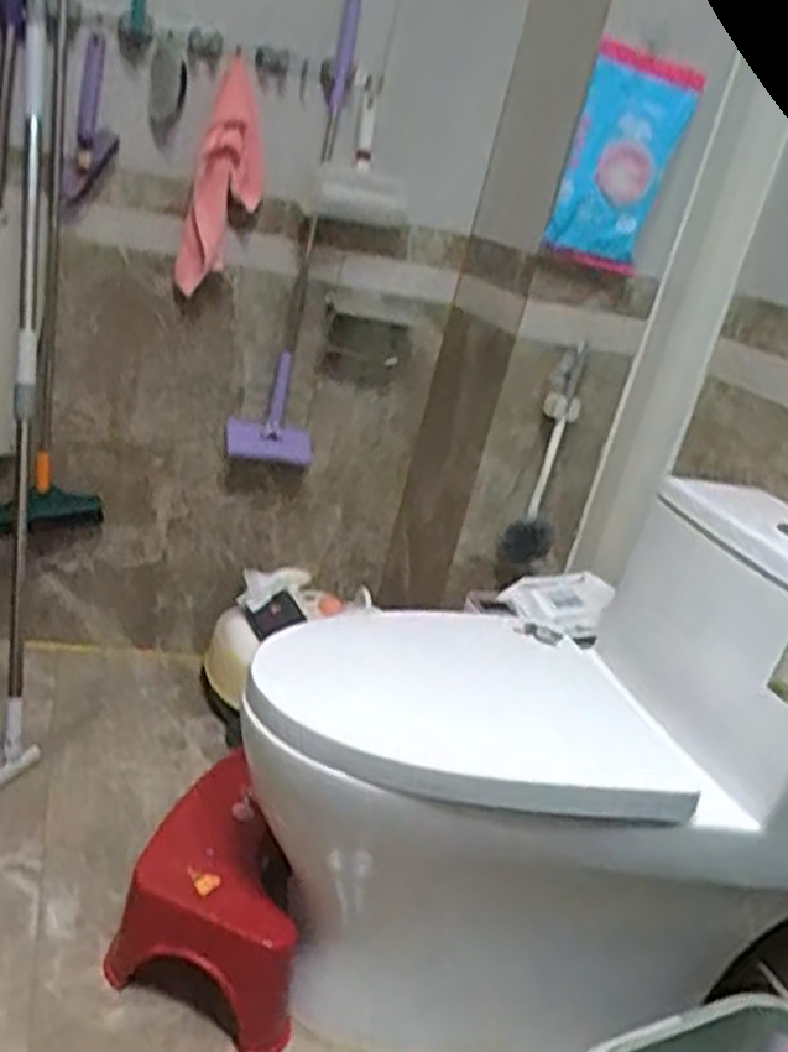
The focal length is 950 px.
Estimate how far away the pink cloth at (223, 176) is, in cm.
142.4
